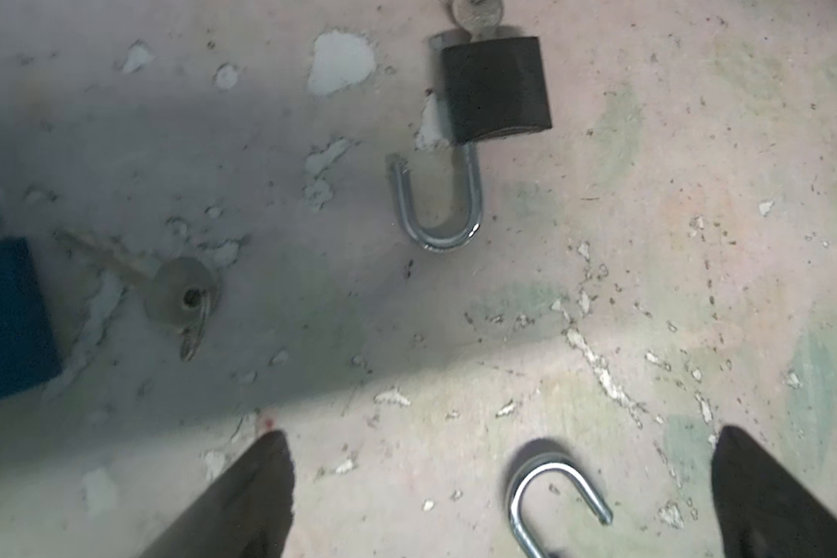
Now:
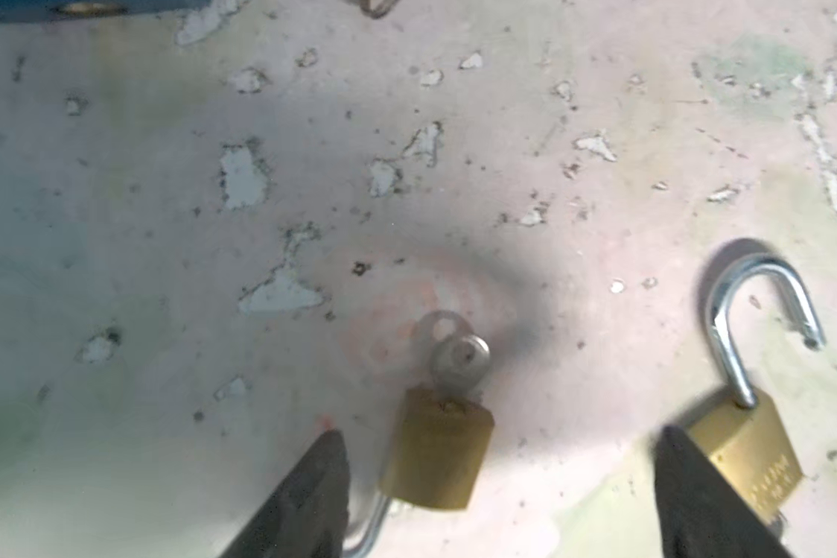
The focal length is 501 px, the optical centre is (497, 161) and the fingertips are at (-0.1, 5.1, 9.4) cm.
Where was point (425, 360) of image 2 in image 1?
out of view
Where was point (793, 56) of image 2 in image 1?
[549, 288]
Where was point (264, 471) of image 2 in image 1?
out of view
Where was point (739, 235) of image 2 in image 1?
[529, 438]
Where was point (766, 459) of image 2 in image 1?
out of view
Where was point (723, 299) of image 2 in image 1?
[513, 502]
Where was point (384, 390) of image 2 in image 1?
out of view
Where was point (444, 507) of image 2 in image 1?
out of view
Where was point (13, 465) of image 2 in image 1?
out of view
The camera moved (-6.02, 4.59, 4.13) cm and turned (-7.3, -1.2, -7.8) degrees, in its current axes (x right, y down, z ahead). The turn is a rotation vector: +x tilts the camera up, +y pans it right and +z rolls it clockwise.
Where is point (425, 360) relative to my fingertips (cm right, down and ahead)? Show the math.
Same point in image 1: out of view, so can't triangulate
Depth ≈ 11.6 cm
Right of the camera ≈ -1.6 cm
Down from the camera ≈ 4.3 cm
From the fingertips = (right, down, depth) − fingertips = (-1.6, 4.3, 11.6) − (-0.1, 5.1, 9.4) = (-1.5, -0.8, 2.2) cm
Between the fingers? no
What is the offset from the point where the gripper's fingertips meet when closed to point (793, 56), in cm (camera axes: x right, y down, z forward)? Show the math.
Same point in image 1: (549, 288)
Lens distortion: small
Without the rotation = (549, 288) rotated by (7.3, 1.2, 7.8) degrees = (545, 229)
Disparity in x = 545 − 793 = -248 px
Pixels from centre = 545 − 497 = 48 px
Depth = (focal length × move right − pixels from centre × move ahead) ÷ disparity = (501 × (-6.02) − 48 × 4.13) ÷ (-248) = (-3016.02 − 198.24) ÷ (-248) = -3214.26 ÷ (-248) = 13.0 cm
Right of the camera = (x − centre x) × depth ÷ focal length = (793 − 497) × 13.0 ÷ 501 = 7.7 cm
Down from the camera = (y − centre y) × depth ÷ focal length = (56 − 161) × 13.0 ÷ 501 = -2.7 cm
From the fingertips = (right, down, depth) − fingertips = (7.7, -2.7, 13.0) − (-0.1, 5.1, 9.4) = (7.8, -7.8, 3.6) cm
Between the fingers? no
